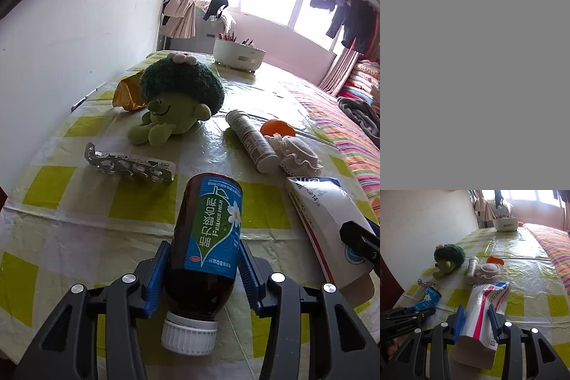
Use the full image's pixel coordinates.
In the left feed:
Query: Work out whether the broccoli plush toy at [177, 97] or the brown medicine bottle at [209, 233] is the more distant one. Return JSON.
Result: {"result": "broccoli plush toy"}
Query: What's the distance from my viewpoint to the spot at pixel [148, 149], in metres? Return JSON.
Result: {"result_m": 0.198}
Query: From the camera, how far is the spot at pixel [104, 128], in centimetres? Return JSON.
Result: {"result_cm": 21.7}
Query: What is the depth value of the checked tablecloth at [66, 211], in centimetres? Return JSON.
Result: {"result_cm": 13.5}
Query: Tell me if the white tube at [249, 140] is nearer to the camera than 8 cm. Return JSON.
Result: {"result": false}
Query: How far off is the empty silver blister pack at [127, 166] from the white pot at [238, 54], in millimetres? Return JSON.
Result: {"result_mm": 668}
